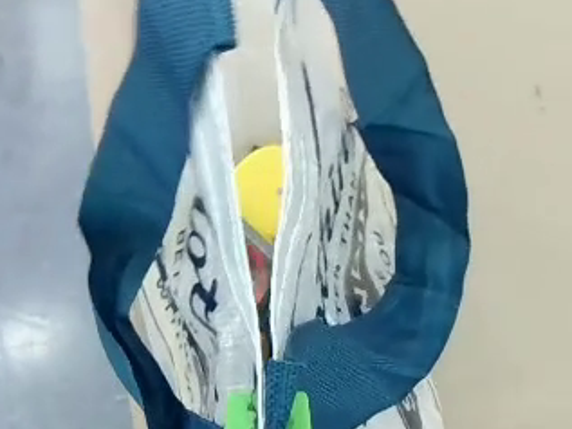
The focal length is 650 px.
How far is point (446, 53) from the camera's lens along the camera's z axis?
44.8cm

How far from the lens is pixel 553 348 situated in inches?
16.88

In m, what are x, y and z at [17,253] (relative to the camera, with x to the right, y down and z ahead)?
(-0.596, 0.078, 1.368)

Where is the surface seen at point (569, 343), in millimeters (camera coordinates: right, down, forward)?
(202, 87, 428)

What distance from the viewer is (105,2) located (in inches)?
18.35

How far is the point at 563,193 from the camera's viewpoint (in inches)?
17.15

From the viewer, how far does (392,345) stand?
6.55 inches

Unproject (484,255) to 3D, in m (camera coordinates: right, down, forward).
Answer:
(0.137, 0.026, 0.437)

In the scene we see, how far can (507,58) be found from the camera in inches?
17.51

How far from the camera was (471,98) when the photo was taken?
1.458 ft

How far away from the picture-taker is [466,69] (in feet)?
1.463

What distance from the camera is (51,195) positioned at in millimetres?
1371
